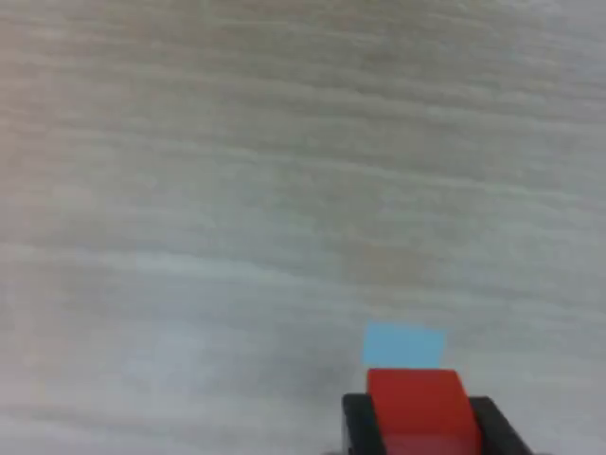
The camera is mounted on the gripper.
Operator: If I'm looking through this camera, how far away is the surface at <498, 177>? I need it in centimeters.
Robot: 17.3
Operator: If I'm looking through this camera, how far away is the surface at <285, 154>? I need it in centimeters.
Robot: 17.2
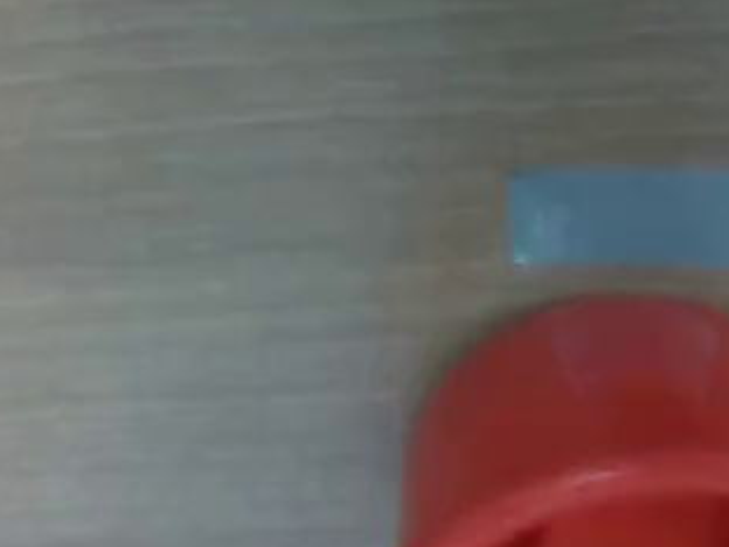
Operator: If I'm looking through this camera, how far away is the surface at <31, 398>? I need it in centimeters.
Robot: 26.8
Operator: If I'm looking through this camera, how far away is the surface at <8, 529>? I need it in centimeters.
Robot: 27.8
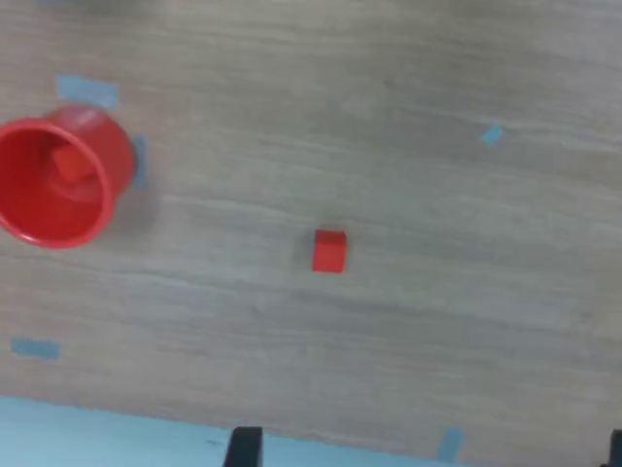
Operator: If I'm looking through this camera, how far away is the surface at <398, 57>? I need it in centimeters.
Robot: 42.7
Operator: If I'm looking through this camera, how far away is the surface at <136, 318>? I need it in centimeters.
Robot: 54.2
